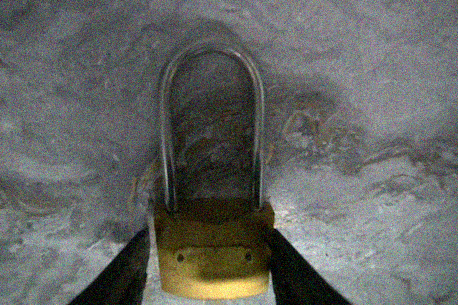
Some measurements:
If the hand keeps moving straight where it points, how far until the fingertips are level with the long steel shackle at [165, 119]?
1.4 centimetres

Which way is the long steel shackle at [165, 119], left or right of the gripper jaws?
left

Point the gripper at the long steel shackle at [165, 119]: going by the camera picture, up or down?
up

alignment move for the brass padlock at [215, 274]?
0.3 centimetres right; 0.2 centimetres down

